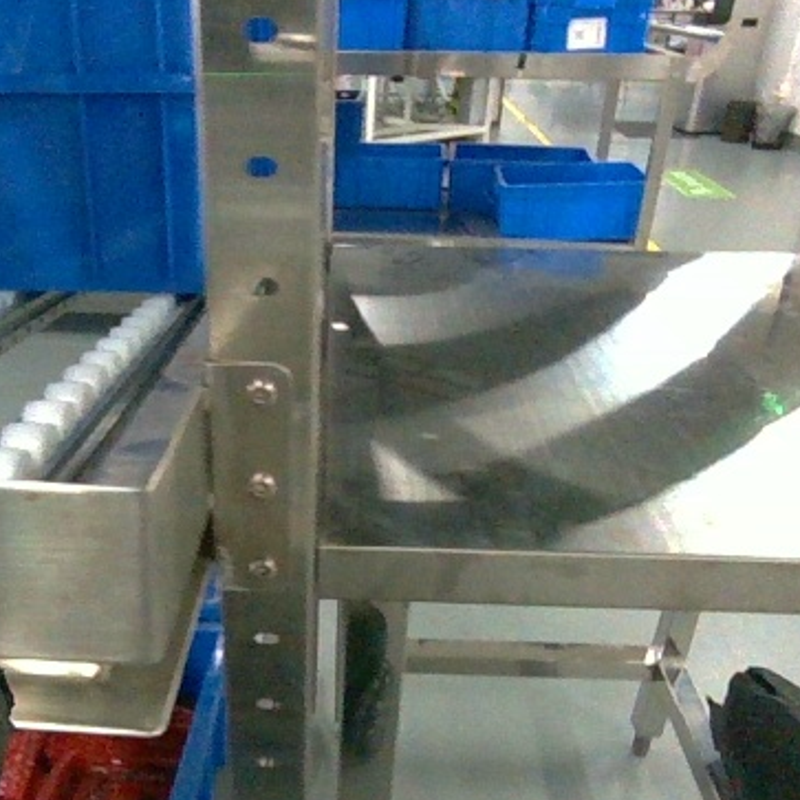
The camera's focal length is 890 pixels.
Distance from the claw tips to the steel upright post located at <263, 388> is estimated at 31cm.
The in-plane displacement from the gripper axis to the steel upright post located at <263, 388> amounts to 2cm left and 9cm down.
